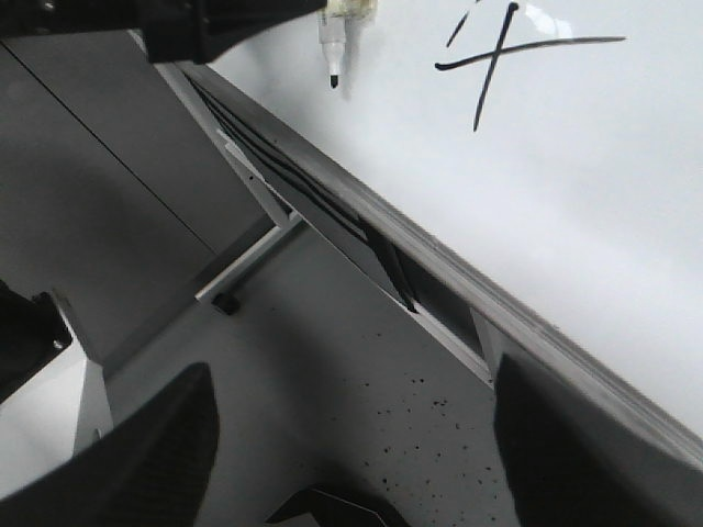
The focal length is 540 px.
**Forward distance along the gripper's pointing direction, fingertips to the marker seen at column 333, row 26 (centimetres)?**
It's 24.1 cm.

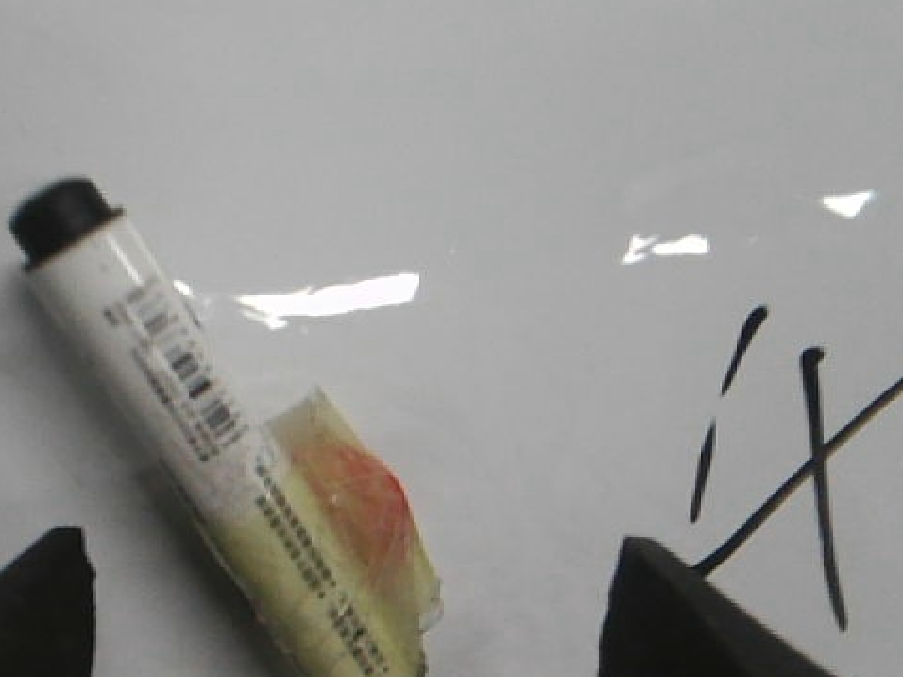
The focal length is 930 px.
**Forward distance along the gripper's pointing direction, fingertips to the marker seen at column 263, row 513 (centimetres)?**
It's 1.9 cm.

